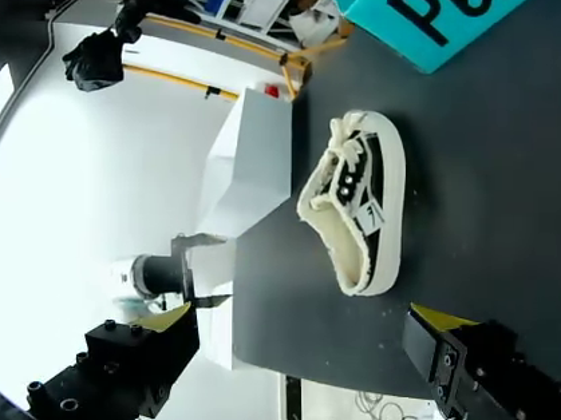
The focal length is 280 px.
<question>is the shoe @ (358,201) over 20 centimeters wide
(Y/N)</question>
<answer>N</answer>
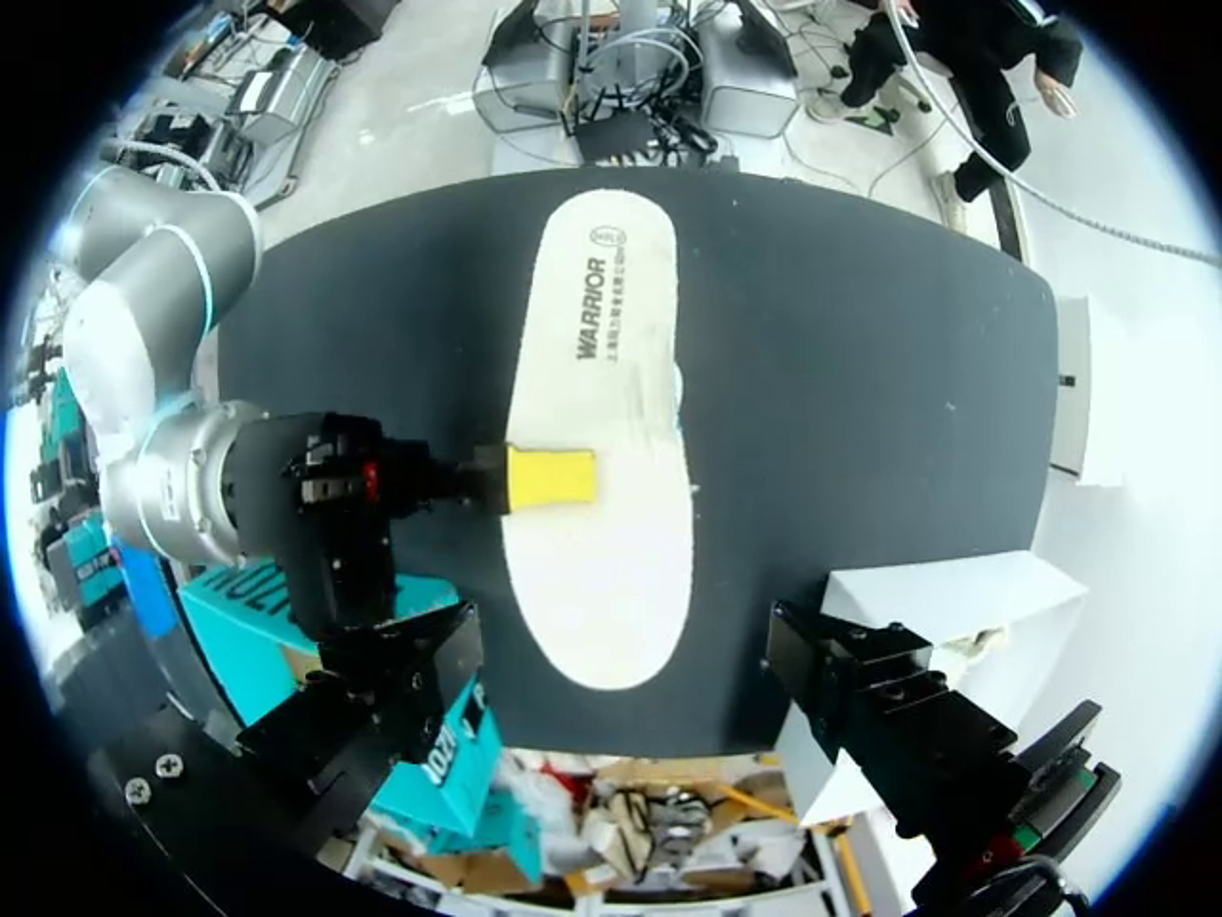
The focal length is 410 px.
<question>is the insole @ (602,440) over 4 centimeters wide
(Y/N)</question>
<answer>Y</answer>
